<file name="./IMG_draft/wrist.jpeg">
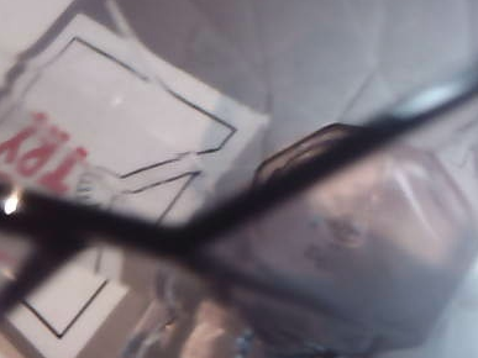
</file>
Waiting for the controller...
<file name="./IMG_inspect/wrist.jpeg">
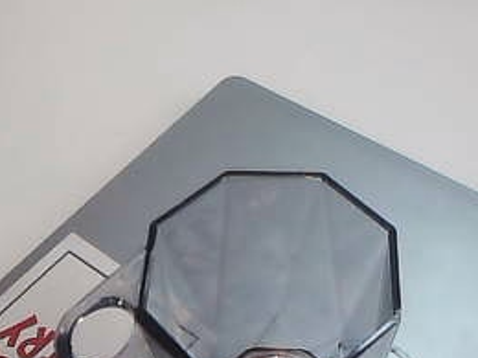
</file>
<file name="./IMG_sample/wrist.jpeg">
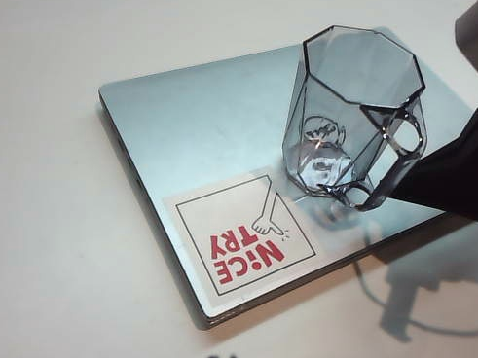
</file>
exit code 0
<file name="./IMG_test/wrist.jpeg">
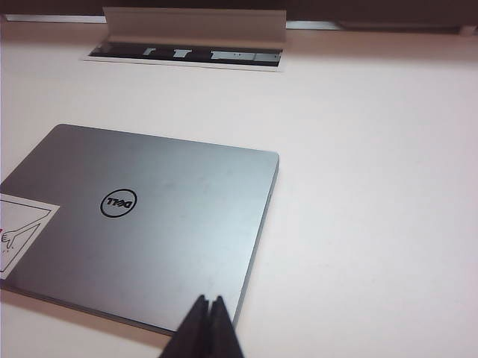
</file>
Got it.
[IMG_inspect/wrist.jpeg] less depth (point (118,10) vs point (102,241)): point (102,241)
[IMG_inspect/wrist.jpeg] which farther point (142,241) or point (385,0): point (385,0)
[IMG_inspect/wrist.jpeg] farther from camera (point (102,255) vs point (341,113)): point (341,113)
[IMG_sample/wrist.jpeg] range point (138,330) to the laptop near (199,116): 17.9 cm
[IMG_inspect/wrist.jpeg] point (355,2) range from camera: 52.3 cm
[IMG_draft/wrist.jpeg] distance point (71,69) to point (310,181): 10.0 cm
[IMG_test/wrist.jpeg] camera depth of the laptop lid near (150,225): 35.9 cm
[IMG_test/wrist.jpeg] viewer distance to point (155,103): 54.0 cm
